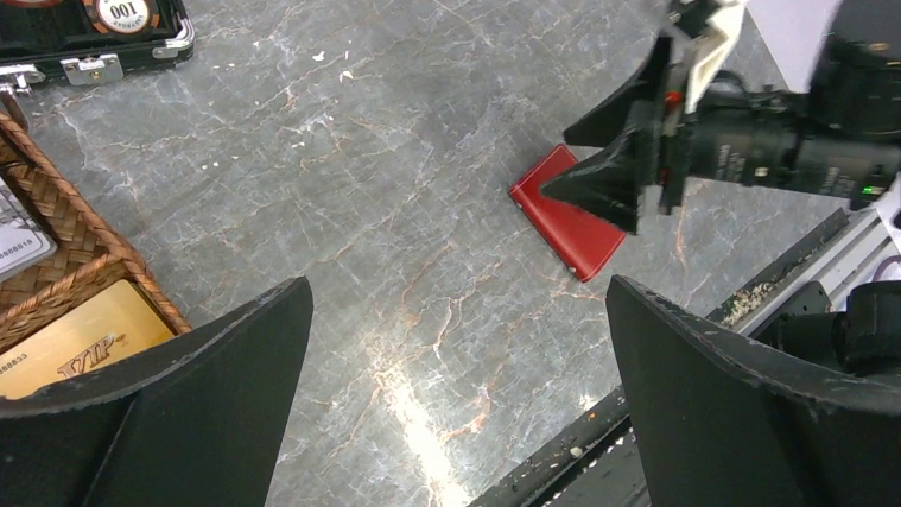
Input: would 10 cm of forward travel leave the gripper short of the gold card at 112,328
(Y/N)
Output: N
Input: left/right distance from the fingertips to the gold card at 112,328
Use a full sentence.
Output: The left-right offset of the gold card at 112,328 with respect to the end effector is 19.0 cm left.
